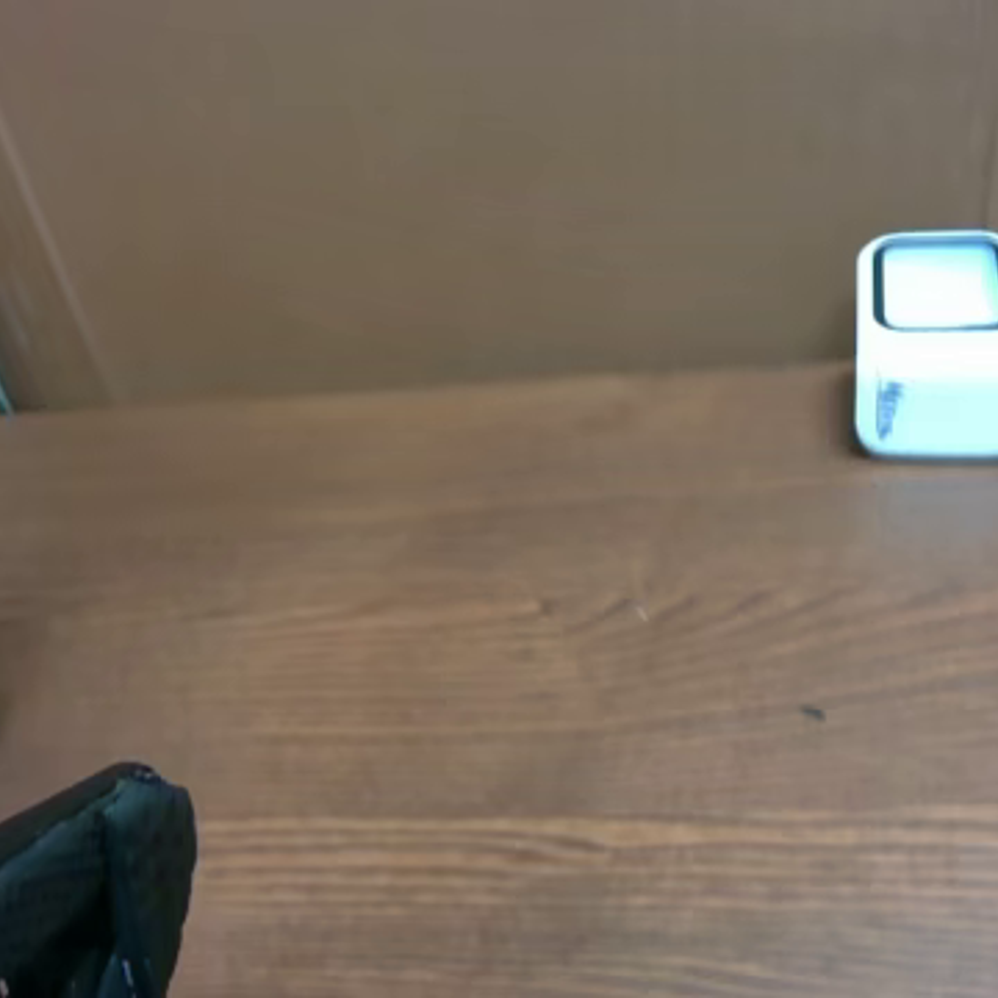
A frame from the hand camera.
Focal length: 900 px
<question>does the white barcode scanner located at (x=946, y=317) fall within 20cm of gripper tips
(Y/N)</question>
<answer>N.</answer>
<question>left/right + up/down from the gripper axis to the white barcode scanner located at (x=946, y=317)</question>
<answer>Right: 17.8cm / down: 4.9cm.</answer>
